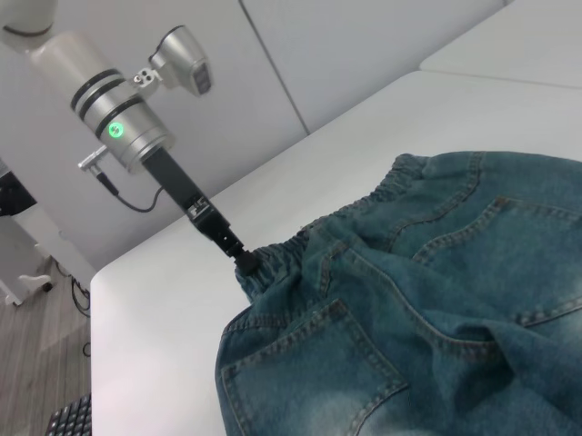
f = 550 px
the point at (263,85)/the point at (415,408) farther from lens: point at (263,85)
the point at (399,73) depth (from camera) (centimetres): 87.9
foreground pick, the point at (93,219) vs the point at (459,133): point at (459,133)
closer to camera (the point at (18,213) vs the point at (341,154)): point at (341,154)
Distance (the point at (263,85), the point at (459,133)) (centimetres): 31.5
